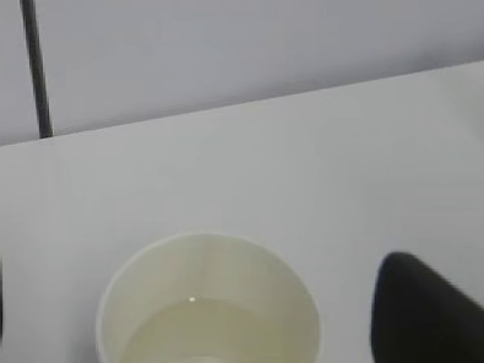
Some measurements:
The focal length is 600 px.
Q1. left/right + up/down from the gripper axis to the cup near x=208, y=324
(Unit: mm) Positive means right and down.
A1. 8, 94

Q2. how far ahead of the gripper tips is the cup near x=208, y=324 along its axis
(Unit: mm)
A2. 98

